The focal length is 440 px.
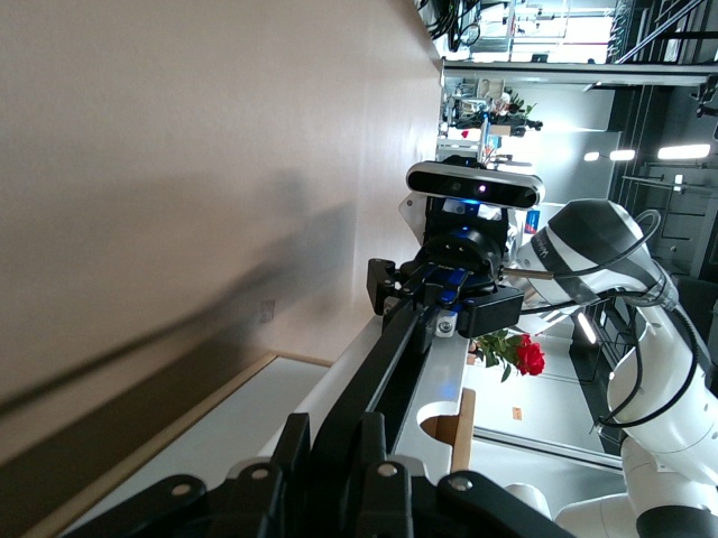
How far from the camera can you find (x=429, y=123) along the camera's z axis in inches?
49.64

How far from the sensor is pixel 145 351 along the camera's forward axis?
10.97 inches

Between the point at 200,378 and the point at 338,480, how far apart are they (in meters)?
0.23

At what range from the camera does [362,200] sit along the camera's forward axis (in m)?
0.71

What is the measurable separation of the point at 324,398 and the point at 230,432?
0.12 metres

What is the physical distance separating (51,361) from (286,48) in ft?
1.06

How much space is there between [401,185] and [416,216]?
627 mm

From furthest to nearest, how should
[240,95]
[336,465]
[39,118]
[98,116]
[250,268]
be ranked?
[250,268], [240,95], [98,116], [39,118], [336,465]

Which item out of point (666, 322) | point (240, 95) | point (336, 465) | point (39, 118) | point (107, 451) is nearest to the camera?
point (336, 465)

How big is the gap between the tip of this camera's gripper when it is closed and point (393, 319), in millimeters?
95

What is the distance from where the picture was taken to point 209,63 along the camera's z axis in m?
0.30

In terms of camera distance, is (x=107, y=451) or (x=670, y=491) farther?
(x=670, y=491)

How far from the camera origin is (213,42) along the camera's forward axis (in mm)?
300

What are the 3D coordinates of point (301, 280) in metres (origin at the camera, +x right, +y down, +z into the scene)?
(-0.071, 0.008, 0.507)

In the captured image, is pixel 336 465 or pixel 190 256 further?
pixel 190 256

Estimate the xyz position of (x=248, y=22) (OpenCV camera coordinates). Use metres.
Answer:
(-0.089, -0.196, 0.336)

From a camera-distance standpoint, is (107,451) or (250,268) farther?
(250,268)

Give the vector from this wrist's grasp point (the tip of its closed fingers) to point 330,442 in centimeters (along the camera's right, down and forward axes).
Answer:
(-0.1, -0.4, -1.5)

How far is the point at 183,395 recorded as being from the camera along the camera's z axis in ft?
1.06

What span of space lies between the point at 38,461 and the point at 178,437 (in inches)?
3.77

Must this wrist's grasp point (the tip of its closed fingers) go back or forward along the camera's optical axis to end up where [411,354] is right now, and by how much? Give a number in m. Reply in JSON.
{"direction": "forward", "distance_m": 0.099}

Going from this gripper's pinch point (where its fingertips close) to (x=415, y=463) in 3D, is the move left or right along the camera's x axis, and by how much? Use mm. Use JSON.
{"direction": "right", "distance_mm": 31}

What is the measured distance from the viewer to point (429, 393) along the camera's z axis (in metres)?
0.24

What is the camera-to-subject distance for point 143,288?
0.27 meters

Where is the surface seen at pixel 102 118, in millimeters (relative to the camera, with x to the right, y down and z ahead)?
(-136, -82, 226)

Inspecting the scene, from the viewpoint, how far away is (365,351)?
10.90 inches

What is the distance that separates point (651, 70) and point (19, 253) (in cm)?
152.1
